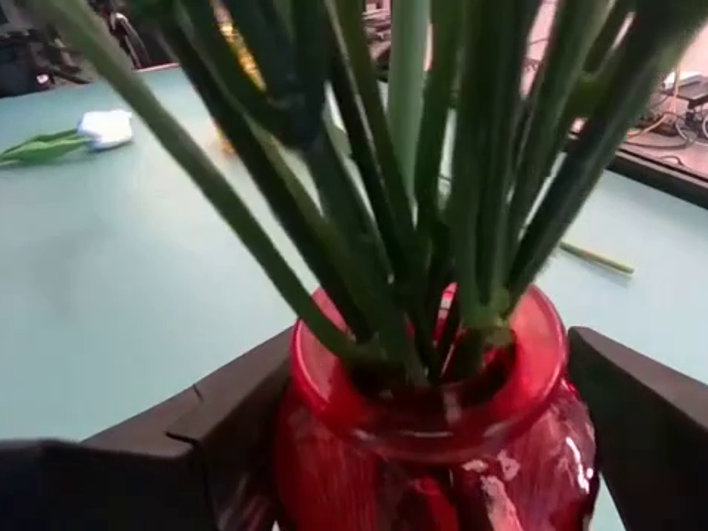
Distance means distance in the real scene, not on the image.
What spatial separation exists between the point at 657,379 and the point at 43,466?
0.082 m

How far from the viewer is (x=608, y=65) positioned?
0.049 meters

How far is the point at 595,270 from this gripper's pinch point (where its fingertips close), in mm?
210

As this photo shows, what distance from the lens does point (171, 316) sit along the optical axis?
0.285 meters

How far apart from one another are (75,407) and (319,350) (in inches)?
8.07

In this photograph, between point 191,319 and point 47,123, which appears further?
point 47,123

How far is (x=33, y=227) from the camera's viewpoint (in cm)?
38.6

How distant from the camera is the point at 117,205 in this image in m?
0.403

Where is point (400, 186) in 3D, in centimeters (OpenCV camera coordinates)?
(0.6, -1.0, 6.1)

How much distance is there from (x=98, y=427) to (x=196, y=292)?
0.096m

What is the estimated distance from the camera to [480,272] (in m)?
0.062

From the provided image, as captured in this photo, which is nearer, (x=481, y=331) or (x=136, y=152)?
(x=481, y=331)

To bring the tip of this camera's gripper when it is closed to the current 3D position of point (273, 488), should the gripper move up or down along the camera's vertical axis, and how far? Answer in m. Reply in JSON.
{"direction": "down", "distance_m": 0.020}

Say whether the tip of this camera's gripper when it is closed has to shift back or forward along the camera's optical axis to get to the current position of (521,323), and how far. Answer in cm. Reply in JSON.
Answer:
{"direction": "back", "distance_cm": 2.4}

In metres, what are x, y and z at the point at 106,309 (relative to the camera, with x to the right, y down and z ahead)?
(-0.146, 0.026, 0.297)

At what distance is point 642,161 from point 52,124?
1.893 ft

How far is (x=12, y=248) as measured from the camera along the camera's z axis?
1.195 ft

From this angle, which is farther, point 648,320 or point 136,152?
point 136,152

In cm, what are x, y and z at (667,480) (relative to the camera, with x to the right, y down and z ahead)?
(4.9, 3.3, 6.9)

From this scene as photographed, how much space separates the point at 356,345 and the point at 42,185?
1.548 feet

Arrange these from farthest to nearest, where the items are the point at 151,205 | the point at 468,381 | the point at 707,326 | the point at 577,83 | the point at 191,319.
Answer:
1. the point at 151,205
2. the point at 191,319
3. the point at 707,326
4. the point at 468,381
5. the point at 577,83

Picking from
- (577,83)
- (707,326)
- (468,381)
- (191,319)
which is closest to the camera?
(577,83)

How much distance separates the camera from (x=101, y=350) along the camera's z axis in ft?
0.881

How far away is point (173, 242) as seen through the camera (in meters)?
0.350

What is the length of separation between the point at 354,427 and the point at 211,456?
0.020 metres

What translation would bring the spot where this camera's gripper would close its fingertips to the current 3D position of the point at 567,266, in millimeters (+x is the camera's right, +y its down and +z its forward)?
(110, -19, 173)

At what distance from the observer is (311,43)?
4.7 cm
